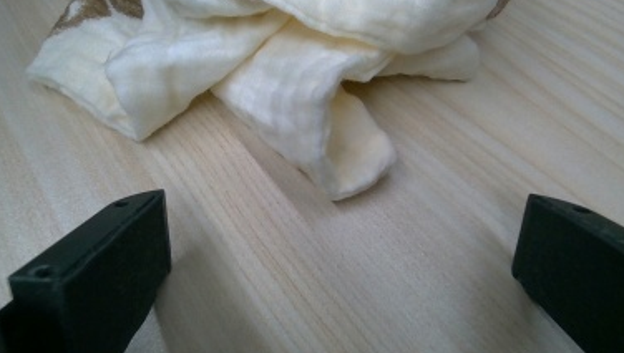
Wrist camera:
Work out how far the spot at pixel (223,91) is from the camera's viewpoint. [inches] 4.5 in
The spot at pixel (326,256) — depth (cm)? 9.9 cm
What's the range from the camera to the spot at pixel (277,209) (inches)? 4.1 in
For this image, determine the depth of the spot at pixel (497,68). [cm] 13.1 cm
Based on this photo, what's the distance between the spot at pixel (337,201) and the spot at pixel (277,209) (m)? 0.018 m
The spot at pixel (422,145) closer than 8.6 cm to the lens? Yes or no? No
